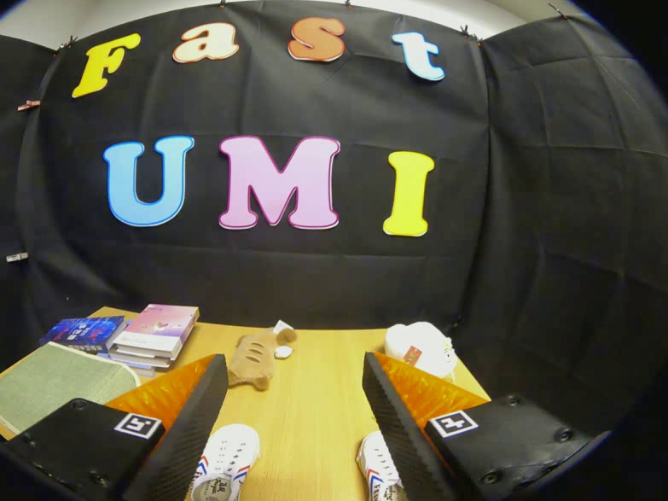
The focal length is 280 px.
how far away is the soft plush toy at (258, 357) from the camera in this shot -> 55.3 cm
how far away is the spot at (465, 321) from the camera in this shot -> 102.1 cm
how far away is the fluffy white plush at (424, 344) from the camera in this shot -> 52.9 cm
